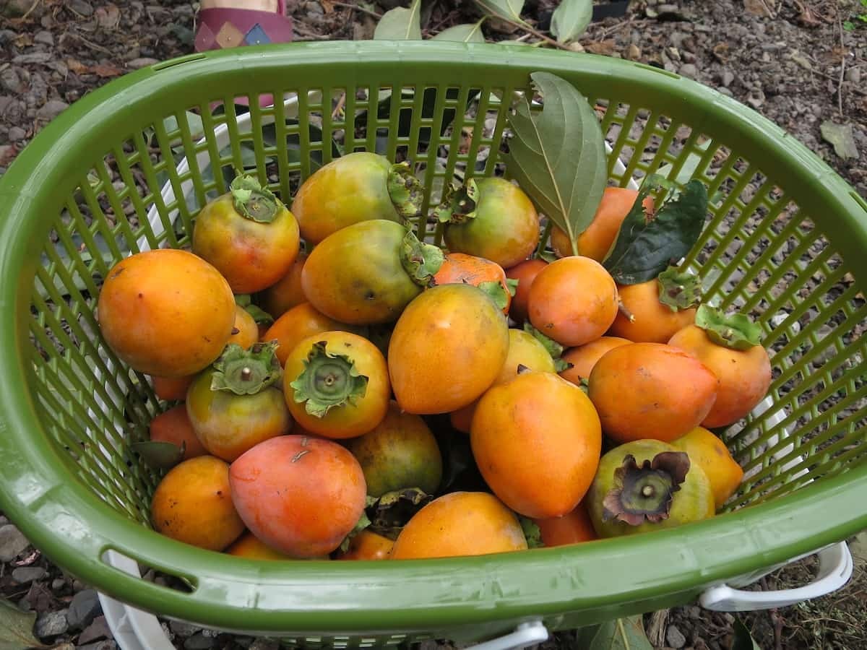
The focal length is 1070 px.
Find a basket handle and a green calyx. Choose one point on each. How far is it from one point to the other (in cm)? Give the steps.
Basket handle: pixel (785, 597), depth ≈ 50.0 cm
Green calyx: pixel (645, 488), depth ≈ 51.8 cm
Difference in the image plane ≈ 7.9 cm
Depth difference = 51.8 - 50.0 = 1.8 cm
Total distance = sqrt(difference in the image plane^2 + depth difference^2) = sqrt(7.9^2 + 1.8^2) = 8.1 cm
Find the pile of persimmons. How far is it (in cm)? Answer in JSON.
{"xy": [415, 360], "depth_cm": 52.0}
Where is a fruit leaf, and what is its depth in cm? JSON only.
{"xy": [559, 155], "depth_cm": 65.4}
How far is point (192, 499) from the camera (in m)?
0.540
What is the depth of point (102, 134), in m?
0.548
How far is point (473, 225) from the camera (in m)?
0.631
